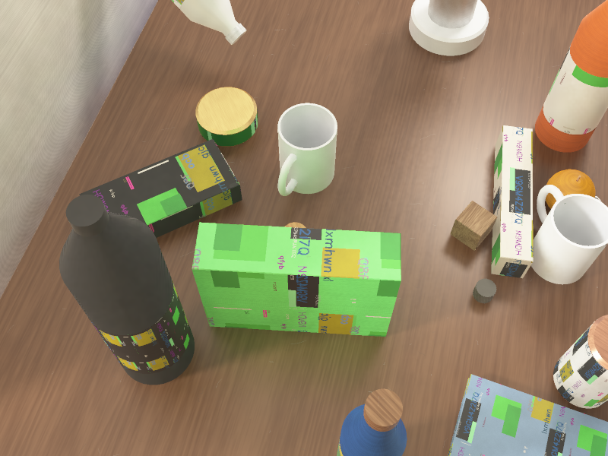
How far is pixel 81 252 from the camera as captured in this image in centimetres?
57.0

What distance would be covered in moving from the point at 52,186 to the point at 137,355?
417 mm

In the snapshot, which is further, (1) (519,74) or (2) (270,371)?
(1) (519,74)

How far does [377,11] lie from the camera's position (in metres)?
1.100

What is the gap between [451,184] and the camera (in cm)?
93.4

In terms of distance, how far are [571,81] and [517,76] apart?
17.6cm

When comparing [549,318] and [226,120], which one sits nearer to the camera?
[549,318]

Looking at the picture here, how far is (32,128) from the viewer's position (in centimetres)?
93.2

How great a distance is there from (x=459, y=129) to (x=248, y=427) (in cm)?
50.4

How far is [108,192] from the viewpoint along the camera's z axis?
34.76 inches

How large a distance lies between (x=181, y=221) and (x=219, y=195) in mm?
59

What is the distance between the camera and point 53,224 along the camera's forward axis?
903 millimetres

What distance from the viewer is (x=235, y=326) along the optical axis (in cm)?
82.6

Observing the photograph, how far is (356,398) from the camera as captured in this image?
78.7 centimetres

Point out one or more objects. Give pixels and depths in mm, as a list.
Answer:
- can [227,116]: 948 mm

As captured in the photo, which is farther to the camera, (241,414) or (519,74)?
(519,74)

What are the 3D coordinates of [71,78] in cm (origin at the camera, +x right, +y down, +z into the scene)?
(-33.7, -21.6, 100.3)

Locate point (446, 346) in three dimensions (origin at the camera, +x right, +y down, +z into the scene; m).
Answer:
(0.168, 0.140, 0.818)
